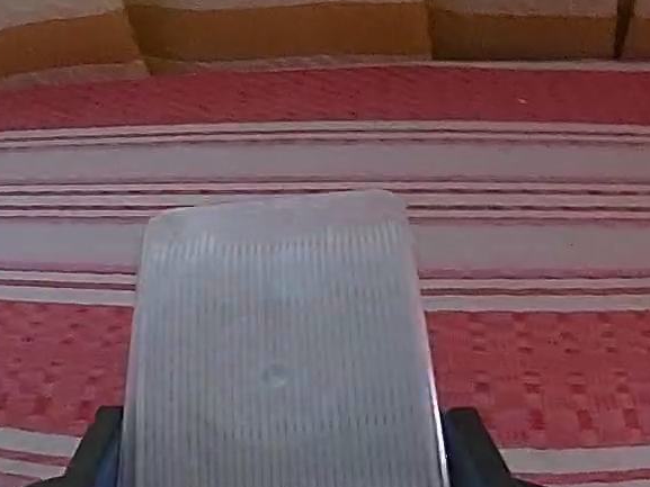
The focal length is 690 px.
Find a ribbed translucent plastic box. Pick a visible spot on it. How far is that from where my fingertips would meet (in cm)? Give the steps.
Where the fingertips would meet: at (288, 434), depth ≈ 12.9 cm
Ribbed translucent plastic box: at (282, 415), depth ≈ 10.7 cm
Ahead = object depth - fingertip depth = 10.7 - 12.9 = -2.2 cm
Right of the fingertips ≈ -0.1 cm
Down from the fingertips ≈ -0.9 cm
Straight-line distance = sqrt(ahead^2 + right^2 + down^2) = sqrt((-2.2)^2 + (-0.1)^2 + (-0.9)^2) = 2.4 cm
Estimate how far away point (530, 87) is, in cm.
31.2
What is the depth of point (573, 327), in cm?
19.5
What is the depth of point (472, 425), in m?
0.109
